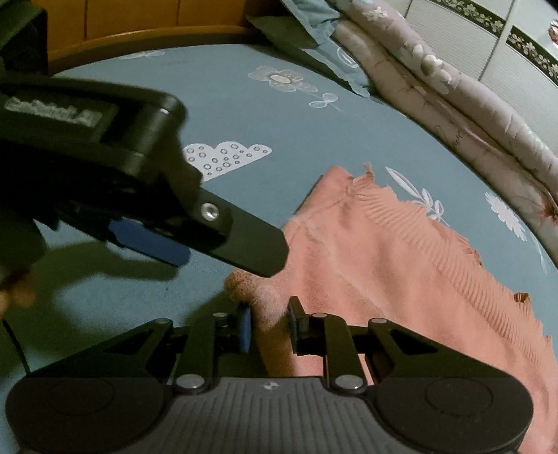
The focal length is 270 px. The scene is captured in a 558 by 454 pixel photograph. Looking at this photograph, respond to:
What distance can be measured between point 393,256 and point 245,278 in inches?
5.69

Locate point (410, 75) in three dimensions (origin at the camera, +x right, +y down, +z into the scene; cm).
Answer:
(34.2, -39.7, 55.3)

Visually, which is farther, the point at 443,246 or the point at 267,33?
the point at 267,33

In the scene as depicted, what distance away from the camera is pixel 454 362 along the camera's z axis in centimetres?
5.5

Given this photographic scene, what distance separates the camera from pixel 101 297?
0.159m

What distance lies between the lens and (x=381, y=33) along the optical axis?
21.03 inches

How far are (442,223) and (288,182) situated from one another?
0.224 m

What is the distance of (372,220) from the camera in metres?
0.244

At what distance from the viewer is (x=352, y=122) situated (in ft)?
1.487

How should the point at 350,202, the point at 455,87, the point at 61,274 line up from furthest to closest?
1. the point at 455,87
2. the point at 350,202
3. the point at 61,274

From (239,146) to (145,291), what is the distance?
0.685ft

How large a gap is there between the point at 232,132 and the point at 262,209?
141mm

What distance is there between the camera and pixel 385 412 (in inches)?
1.68

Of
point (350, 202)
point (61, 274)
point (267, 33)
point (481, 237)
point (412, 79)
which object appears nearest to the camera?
point (61, 274)

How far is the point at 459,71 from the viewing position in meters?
0.481

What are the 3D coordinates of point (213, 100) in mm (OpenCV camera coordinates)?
(-103, -203, 387)

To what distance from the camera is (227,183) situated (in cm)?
26.6

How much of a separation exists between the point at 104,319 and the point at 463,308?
29.9cm

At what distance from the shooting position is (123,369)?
5.3 cm

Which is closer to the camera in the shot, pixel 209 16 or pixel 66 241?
pixel 66 241

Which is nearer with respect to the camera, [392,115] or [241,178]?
[241,178]

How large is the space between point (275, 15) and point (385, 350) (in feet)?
3.057

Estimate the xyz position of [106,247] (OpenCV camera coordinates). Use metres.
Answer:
(-0.140, 0.015, 0.185)
